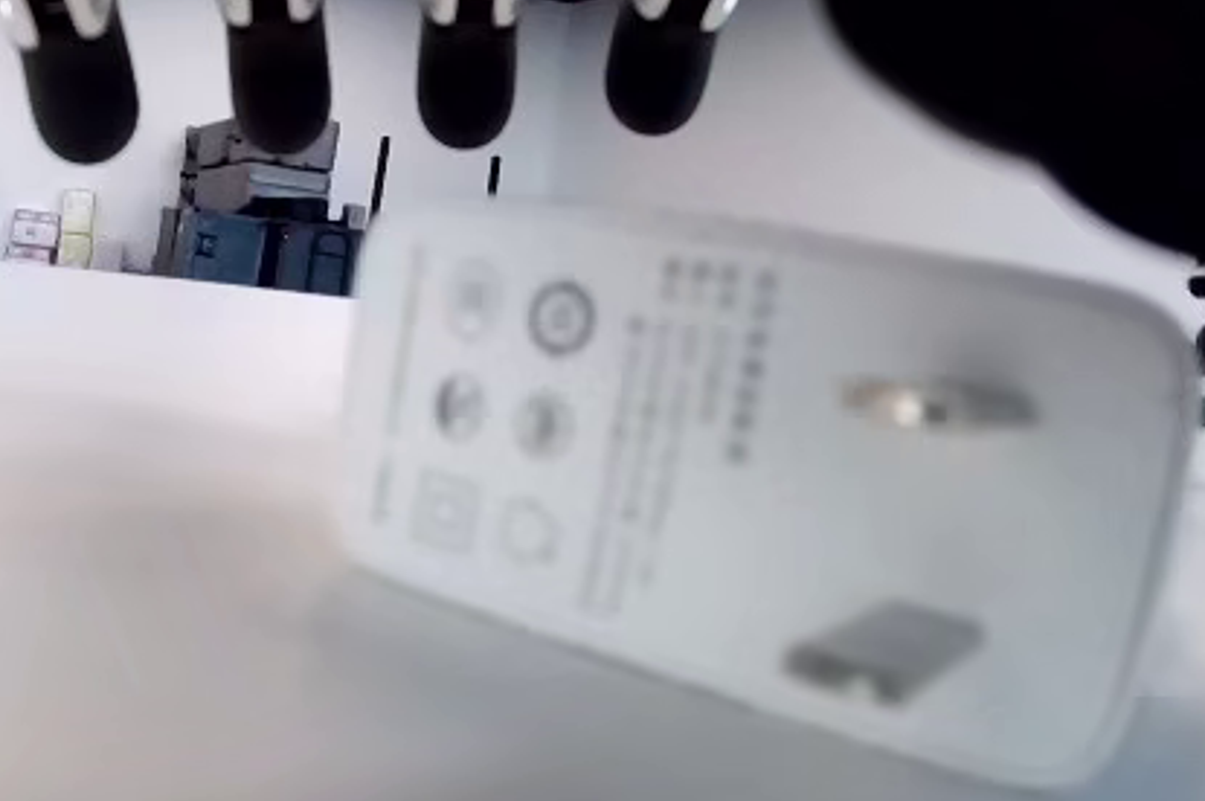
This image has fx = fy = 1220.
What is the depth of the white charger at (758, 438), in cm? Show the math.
Physical size ≈ 2.5 cm
Edge pixels: (707, 685), (802, 234)
Size in pixels = √((802 - 707)² + (685 - 234)²) = 461 px
Distance from the camera = focal length · physical size / size in pixels = 1220 · 2.5 / 461 = 6.6 cm
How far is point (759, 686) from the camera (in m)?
0.063
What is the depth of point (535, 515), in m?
0.072
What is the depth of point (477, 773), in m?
0.054
